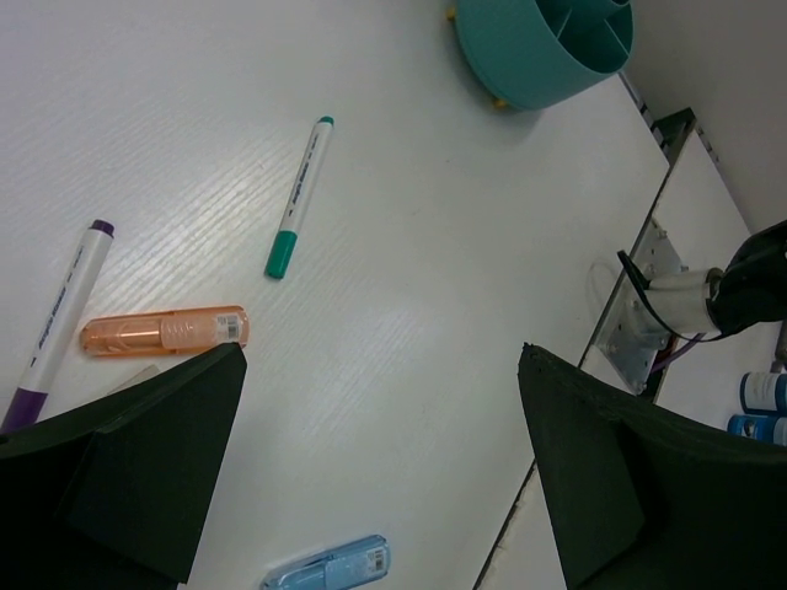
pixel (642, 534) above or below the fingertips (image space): below
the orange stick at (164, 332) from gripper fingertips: 167 mm
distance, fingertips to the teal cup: 324 mm
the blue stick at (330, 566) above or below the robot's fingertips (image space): below
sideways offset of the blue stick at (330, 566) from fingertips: 36 mm left
